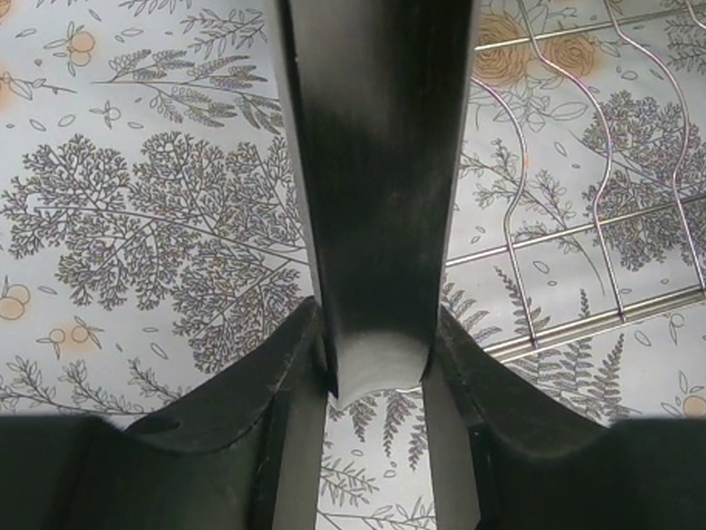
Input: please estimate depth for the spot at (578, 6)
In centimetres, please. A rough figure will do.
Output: 30 centimetres
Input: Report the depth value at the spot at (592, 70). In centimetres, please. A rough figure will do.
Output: 30 centimetres
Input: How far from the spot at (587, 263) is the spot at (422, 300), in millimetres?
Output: 207 millimetres
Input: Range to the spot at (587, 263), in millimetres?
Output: 284 millimetres
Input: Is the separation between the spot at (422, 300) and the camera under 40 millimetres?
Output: no
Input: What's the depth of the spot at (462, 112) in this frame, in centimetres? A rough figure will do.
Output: 7 centimetres
